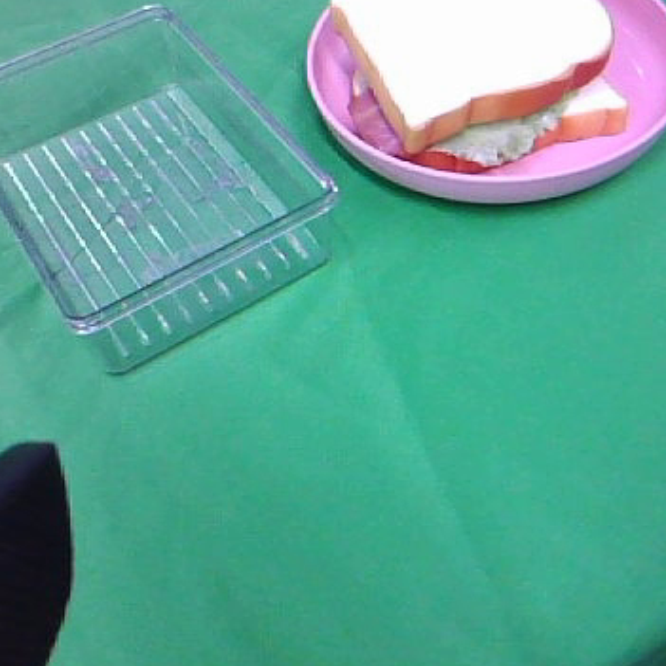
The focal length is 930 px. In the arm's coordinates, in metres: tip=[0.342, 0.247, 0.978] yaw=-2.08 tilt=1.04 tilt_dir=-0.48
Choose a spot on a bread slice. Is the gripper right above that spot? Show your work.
Bread slice: at (479, 42)
Going straight down, the gripper lands: below the picture
Offset right in the picture ≈ 0.048 m
Offset up in the picture ≈ 0.342 m
Picture right, in the arm's axes = (cos(yaw), sin(yaw)) = (cos(-2.08), sin(-2.08)) = (-0.487, -0.873)
Picture up, in the arm's axes = (-sin(yaw), cos(yaw)) = (0.873, -0.487)
Move = offset right * picture right + offset up * picture up = 0.048 * (-0.487, -0.873) + 0.342 * (0.873, -0.487) = (0.275, -0.208) m
Target = tip + move = (0.342, 0.247) + (0.275, -0.208) = (0.617, 0.039) m
Length of the move = sqrt(0.275^2 + (-0.208)^2) = 0.345 m
Lined up (within 0.02 m)? 0.345 >= 0.02, so no
